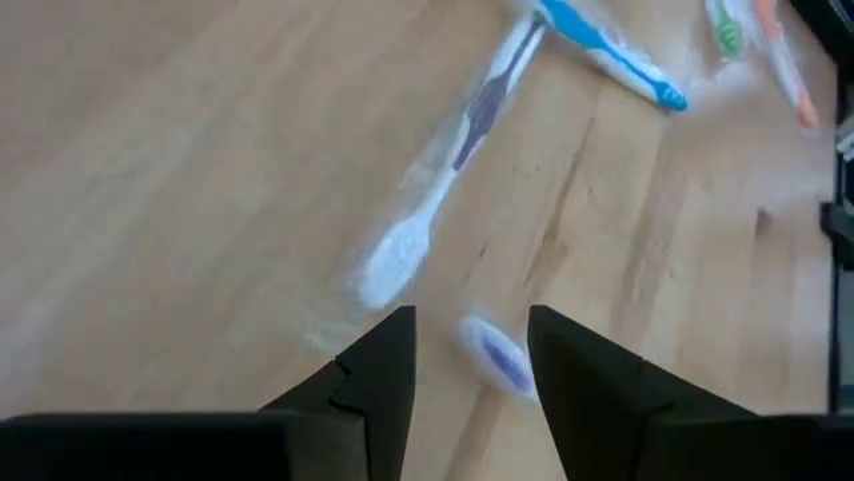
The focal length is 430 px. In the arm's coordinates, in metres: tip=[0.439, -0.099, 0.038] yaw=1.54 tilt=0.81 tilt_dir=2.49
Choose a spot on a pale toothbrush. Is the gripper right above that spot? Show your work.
Pale toothbrush: at (623, 64)
Where the gripper would land: (400, 332)
Error right in the image: about 0.120 m
Error up in the image: about 0.141 m
Image right, in the arm's axes = (cos(yaw), sin(yaw)) = (cos(1.54), sin(1.54)) = (0.031, 1.000)
Image up, in the arm's axes = (-sin(yaw), cos(yaw)) = (-1.000, 0.031)
Move = error right * image right + error up * image up = 0.120 * (0.031, 1.000) + 0.141 * (-1.000, 0.031) = (-0.137, 0.124) m
Goal = tip + move = (0.439, -0.099) + (-0.137, 0.124) = (0.302, 0.025) m
Length of the move = sqrt((-0.137)^2 + 0.124^2) = 0.185 m
Lined up (within 0.02 m)? 0.185 >= 0.02, so no
